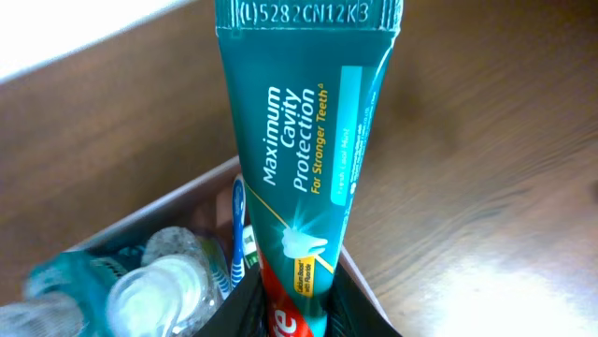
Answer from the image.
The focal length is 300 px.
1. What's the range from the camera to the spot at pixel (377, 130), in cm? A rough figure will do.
37 centimetres.
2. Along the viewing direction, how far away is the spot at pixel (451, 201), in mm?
352 millimetres.
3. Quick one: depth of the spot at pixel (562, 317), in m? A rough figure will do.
0.33 metres.
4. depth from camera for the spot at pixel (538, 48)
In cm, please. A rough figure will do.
42 centimetres.
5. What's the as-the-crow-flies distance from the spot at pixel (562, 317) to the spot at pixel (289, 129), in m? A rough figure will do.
0.44 metres.
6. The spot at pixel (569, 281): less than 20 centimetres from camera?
No.
